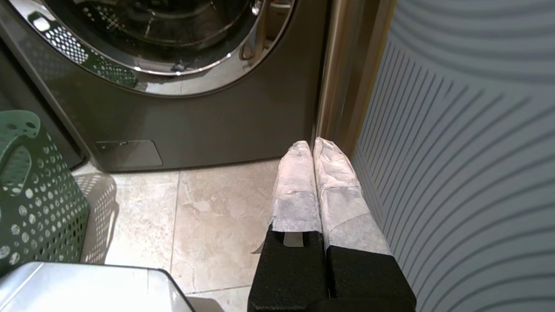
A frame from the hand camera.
measured depth of the basket at 23,194:
23.1 inches
measured depth of the surface at 50,152:
27.5 inches
measured depth of the surface at 518,286:
7.0 inches
measured depth of the surface at 210,265:
30.8 inches
